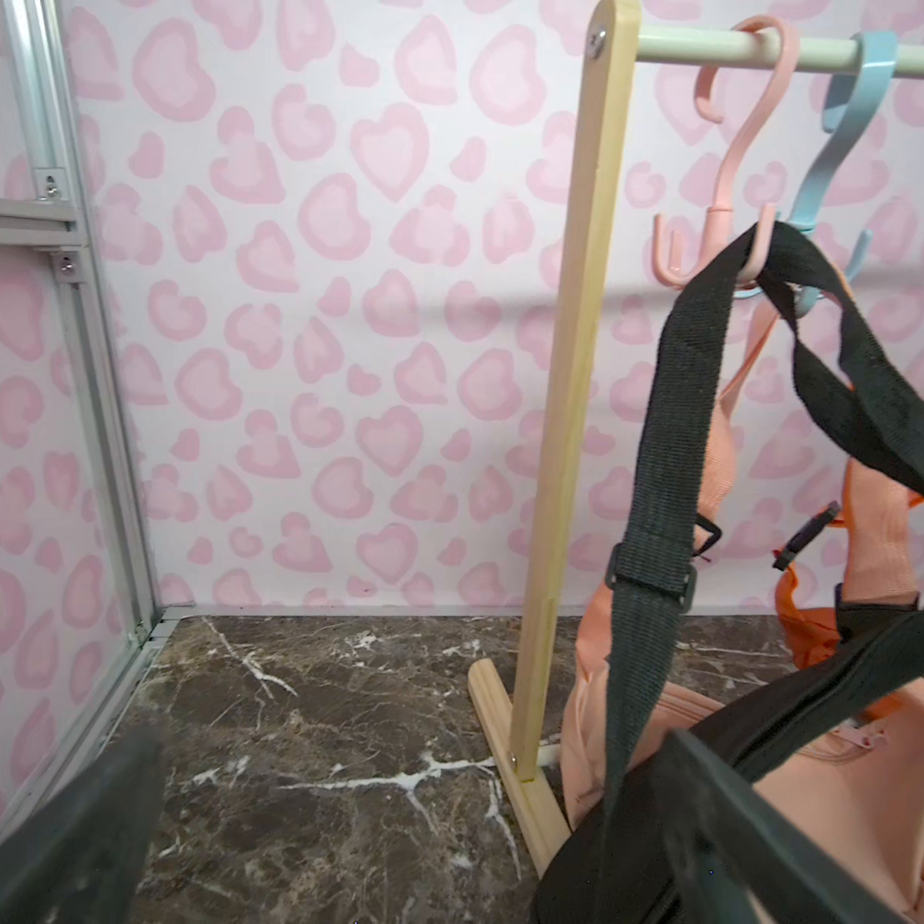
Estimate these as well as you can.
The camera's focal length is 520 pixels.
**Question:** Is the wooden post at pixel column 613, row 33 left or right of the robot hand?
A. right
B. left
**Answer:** A.

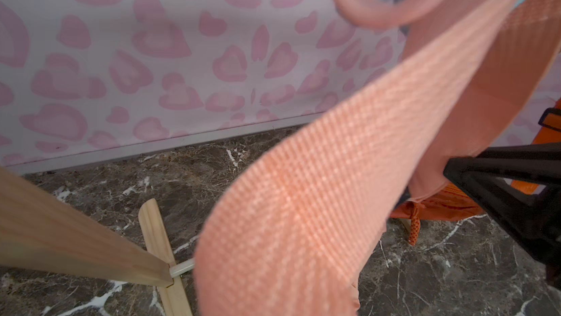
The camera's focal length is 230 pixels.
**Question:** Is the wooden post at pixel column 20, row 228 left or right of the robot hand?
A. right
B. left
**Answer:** B.

